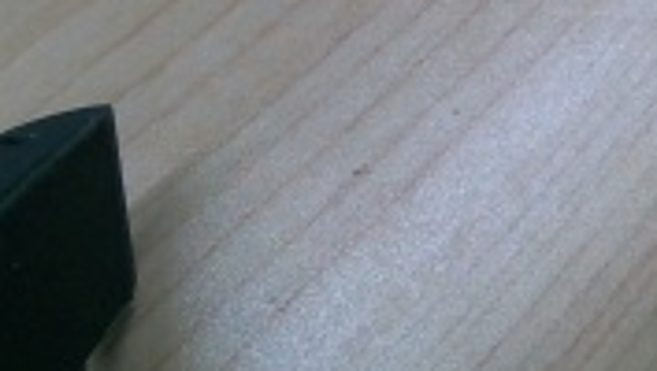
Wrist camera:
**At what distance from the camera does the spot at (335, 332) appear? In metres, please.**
0.138 m from the camera.

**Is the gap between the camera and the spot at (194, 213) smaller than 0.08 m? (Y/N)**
N.

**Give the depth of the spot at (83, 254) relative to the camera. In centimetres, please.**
That's 9.5 cm.

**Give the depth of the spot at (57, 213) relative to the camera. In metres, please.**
Its depth is about 0.089 m.

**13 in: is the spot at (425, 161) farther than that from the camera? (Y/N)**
N.

